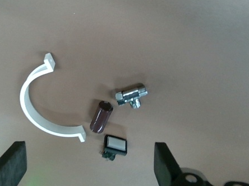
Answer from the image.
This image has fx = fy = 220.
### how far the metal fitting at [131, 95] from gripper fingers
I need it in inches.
9.4 inches

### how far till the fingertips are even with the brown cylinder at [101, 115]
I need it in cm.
24.7 centimeters

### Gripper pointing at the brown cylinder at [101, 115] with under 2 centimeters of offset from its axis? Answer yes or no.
no

